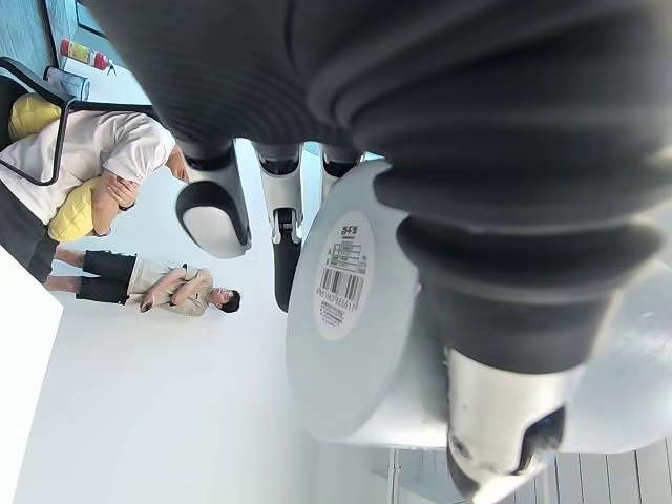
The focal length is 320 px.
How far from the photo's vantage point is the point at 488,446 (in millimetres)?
69

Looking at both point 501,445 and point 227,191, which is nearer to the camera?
point 501,445

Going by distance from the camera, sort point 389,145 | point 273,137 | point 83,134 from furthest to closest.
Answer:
point 83,134 > point 273,137 > point 389,145

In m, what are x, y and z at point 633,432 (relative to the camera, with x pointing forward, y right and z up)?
(0.093, 0.086, -0.051)

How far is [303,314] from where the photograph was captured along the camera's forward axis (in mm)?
119

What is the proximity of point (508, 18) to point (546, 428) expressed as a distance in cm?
7.7

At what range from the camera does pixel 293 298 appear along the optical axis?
0.134 m

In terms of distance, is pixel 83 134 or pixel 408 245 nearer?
pixel 408 245

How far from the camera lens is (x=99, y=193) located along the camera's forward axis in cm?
105.9

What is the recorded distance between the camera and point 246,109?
2.85 inches

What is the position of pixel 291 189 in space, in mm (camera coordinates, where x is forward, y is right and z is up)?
(146, -25, 33)

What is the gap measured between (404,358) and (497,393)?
2.0cm

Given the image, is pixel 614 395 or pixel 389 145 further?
pixel 614 395

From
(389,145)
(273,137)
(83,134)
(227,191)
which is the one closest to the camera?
(389,145)

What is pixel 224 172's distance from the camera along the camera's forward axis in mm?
106

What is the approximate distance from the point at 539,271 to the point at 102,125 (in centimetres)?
136.8

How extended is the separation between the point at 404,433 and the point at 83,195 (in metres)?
1.348

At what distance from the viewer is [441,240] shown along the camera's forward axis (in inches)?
2.39

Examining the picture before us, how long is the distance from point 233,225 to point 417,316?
73 mm

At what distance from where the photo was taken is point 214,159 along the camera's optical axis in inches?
3.93

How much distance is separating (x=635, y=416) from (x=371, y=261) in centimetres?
8.6

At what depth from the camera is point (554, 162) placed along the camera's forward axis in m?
0.050

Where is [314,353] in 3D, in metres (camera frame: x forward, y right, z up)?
(0.106, -0.010, -0.031)
